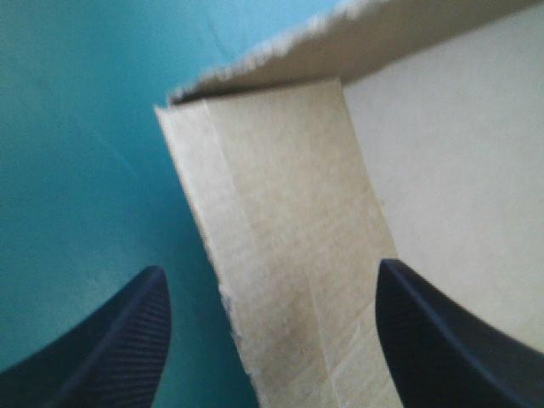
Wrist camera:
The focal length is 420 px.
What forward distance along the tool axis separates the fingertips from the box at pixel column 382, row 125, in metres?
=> 0.133m.
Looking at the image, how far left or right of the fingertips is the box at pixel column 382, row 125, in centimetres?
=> Around 6.4cm right.
